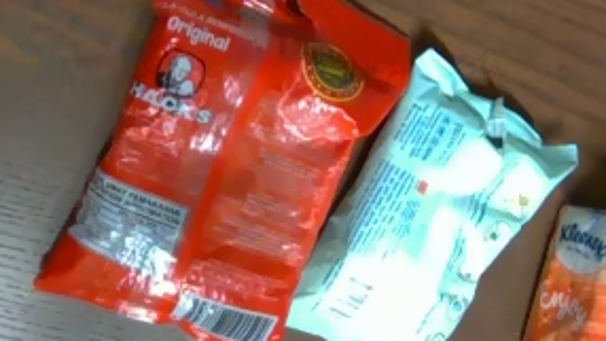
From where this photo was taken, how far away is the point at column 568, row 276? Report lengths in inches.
Approx. 12.9 in.
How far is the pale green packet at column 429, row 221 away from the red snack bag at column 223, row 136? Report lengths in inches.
Approx. 3.8 in.
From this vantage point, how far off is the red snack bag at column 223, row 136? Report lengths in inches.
Approx. 10.4 in.
